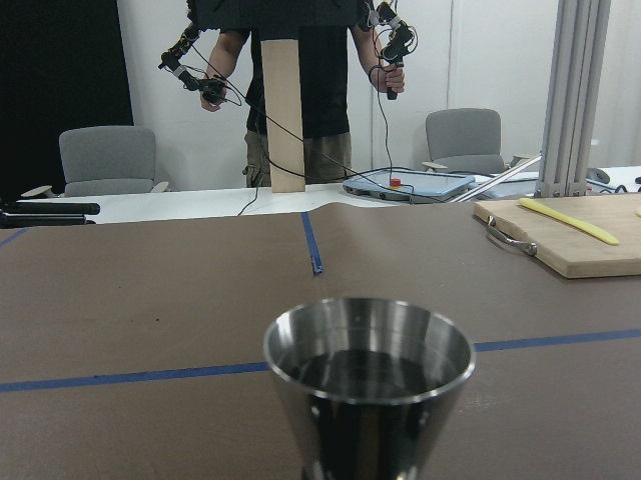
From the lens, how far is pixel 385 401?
0.540 ft

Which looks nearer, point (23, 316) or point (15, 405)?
point (15, 405)

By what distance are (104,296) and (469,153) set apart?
2355mm

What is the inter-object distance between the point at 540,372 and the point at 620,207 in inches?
16.05

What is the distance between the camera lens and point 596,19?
628 millimetres

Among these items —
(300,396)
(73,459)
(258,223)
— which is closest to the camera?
(300,396)

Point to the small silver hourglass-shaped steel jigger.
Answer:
[369, 400]

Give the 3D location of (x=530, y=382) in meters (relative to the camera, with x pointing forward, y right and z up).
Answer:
(0.296, 0.133, -0.089)

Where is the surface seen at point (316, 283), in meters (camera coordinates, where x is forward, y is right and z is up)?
(0.455, -0.004, -0.040)

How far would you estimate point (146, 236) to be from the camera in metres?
0.621

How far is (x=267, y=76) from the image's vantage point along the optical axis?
1206mm

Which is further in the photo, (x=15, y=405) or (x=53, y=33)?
(x=53, y=33)

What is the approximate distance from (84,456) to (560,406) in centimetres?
27.0

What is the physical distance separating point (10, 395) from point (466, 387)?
0.966ft

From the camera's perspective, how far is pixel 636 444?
244 mm

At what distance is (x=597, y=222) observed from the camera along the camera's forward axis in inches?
21.55

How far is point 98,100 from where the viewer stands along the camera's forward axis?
7.320 feet

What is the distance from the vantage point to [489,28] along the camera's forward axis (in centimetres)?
248.2
